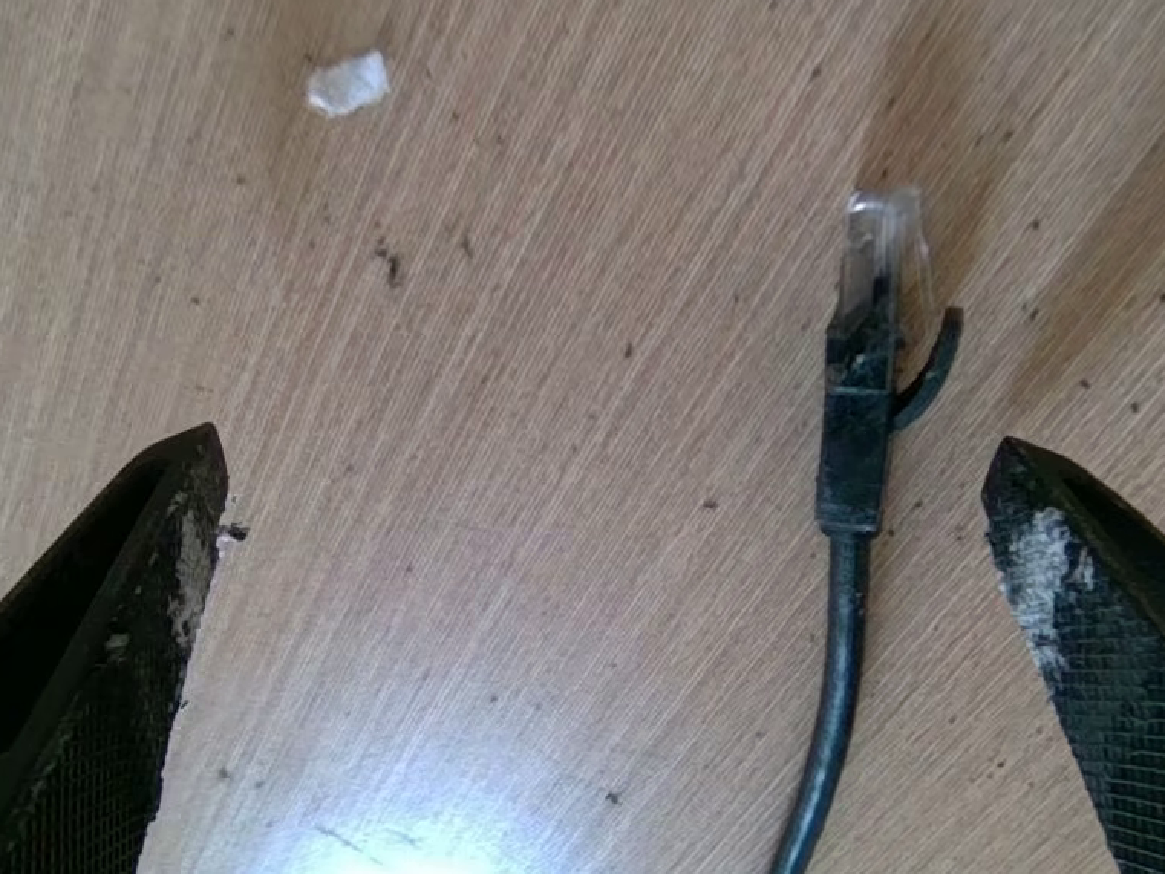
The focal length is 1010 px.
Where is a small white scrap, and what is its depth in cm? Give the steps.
Location: (349, 83)
Endpoints: (305, 101), (387, 71)
Apparent size = sqrt((387 - 305)**2 + (101 - 71)**2) = 87 px
Physical size ~ 1.0 cm
Distance = focal length * physical size / apparent size = 1010 * 1.0 / 87 = 11.6 cm
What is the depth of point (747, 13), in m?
0.106
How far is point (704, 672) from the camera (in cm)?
14.9
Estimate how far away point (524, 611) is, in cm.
14.8
